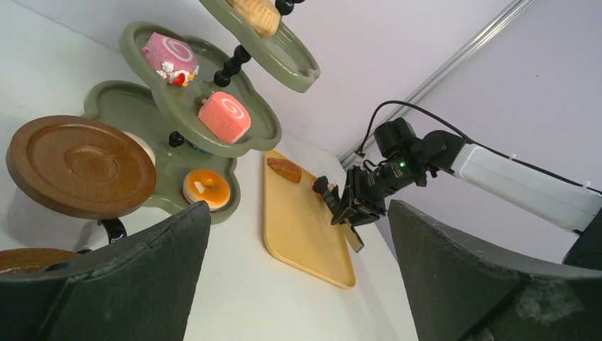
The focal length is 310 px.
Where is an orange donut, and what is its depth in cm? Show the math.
Pixel: (206, 187)
Edge pixels: (184, 180), (229, 196)
Apparent span = √((229 - 184)² + (196 - 180)²) = 48 px
Physical span ≈ 6.9 cm
Distance = focal length · physical span / apparent span = 310 · 6.9 / 48 = 44.6 cm
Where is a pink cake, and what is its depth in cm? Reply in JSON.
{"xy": [170, 56], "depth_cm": 34.7}
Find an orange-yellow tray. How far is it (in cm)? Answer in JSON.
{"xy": [306, 243], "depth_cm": 58.4}
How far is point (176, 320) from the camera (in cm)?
10.9
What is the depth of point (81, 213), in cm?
23.2
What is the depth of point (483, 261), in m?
0.08
